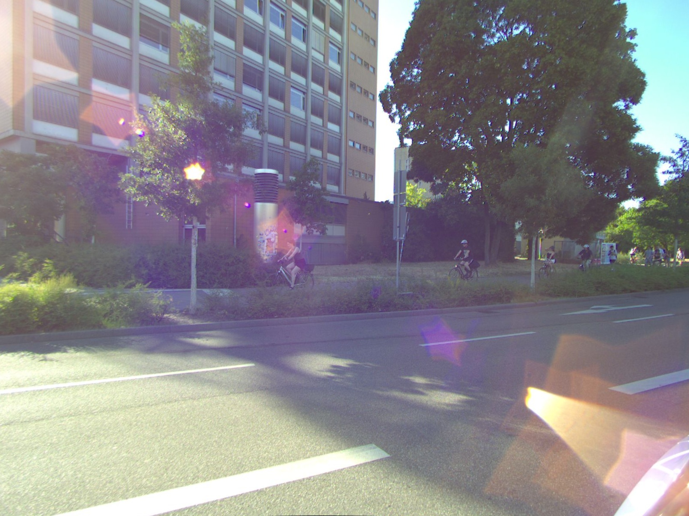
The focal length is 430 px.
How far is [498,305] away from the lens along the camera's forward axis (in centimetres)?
1275

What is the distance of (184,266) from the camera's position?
14.6 meters

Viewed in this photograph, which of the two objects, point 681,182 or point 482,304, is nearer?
point 482,304

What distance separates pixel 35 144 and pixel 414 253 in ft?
90.3

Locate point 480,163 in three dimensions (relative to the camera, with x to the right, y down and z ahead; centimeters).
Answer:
(812, -547, 2604)

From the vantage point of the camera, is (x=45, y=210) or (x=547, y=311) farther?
(x=45, y=210)

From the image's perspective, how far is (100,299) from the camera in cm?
806

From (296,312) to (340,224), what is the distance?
21.7 metres

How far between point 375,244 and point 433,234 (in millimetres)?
6419

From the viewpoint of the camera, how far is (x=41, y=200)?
21.7 metres

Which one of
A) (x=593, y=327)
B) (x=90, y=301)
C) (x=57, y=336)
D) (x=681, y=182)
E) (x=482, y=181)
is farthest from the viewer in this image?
(x=482, y=181)

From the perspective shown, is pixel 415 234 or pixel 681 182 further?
pixel 415 234

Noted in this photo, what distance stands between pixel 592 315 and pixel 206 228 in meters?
17.8

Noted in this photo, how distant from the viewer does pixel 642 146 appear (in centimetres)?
2535

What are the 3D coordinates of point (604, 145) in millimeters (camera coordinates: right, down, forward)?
(15233, -6342, 25824)

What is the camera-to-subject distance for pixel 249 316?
31.3 ft

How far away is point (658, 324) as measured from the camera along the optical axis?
973 centimetres

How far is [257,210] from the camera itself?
637 inches

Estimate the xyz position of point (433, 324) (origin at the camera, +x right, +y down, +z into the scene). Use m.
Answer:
(1.91, 1.38, 9.30)

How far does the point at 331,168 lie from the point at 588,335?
45.2 meters

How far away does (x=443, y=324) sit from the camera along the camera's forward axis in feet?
31.1

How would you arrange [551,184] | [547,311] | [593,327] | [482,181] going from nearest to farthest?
1. [593,327]
2. [547,311]
3. [551,184]
4. [482,181]

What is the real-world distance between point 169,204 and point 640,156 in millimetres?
25633
